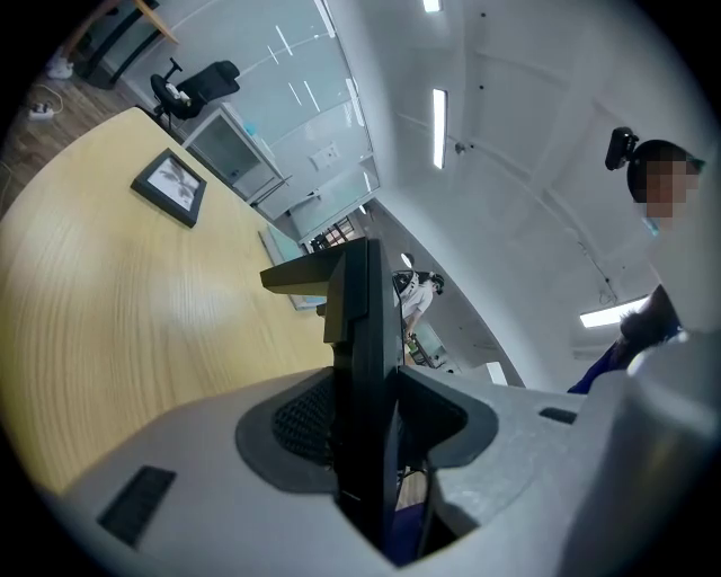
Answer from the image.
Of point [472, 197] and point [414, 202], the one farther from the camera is point [414, 202].
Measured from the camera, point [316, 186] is two hundred eighty-eight centimetres away.
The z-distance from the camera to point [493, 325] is two hundred sixty-eight centimetres.
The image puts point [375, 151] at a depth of two hundred eighty-seven centimetres.
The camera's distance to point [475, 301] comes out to two hundred eighty-five centimetres.
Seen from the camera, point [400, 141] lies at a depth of two hundred eighty-eight centimetres.
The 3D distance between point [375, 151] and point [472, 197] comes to two hundred eleven centimetres.
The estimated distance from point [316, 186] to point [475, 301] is three hundred seventy-one centimetres.
